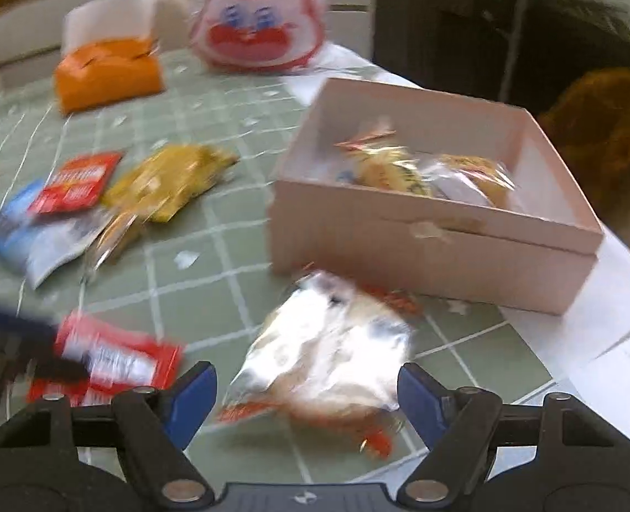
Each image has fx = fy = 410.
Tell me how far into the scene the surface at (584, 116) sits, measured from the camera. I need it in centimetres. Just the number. 56.4
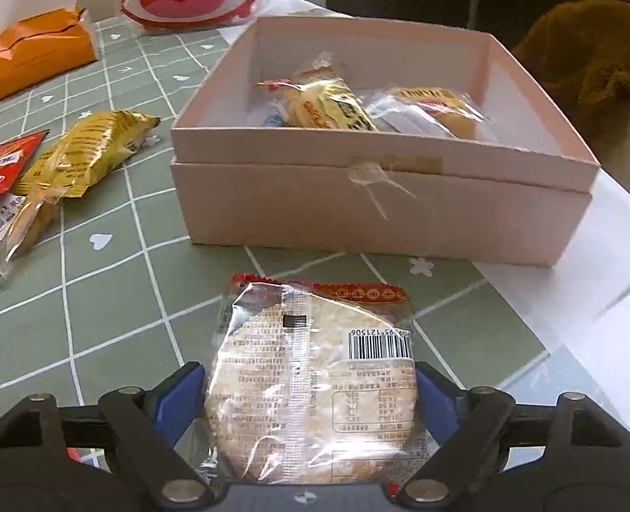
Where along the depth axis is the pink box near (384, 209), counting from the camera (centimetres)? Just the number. 18.3
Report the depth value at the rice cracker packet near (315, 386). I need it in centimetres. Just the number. 11.7
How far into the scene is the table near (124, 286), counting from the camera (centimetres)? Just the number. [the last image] 19.0
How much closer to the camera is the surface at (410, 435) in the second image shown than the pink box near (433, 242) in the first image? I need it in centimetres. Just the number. 11.2
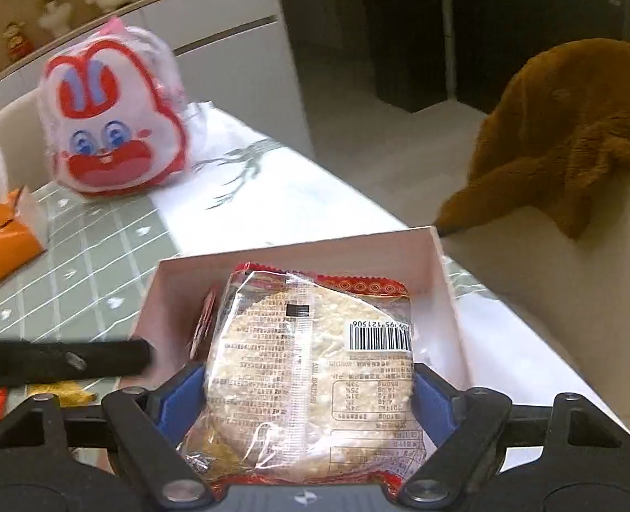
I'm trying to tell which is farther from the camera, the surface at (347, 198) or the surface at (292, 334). surface at (347, 198)
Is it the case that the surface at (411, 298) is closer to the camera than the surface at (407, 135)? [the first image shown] yes
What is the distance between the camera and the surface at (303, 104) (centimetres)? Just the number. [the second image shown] 21.0
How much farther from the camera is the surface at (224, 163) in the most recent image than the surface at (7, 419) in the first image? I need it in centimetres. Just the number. 32.4
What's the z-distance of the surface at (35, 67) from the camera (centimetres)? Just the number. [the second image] 39.0
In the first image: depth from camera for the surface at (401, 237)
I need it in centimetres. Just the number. 22.3
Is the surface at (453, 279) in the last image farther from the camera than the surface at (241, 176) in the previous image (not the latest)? yes
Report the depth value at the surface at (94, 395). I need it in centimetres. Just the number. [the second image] 15.0
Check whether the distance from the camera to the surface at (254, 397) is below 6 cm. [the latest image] no
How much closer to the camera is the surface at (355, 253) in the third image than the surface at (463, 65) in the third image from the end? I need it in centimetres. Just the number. 183.0
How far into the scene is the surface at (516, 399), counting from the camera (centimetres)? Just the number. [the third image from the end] 19.1
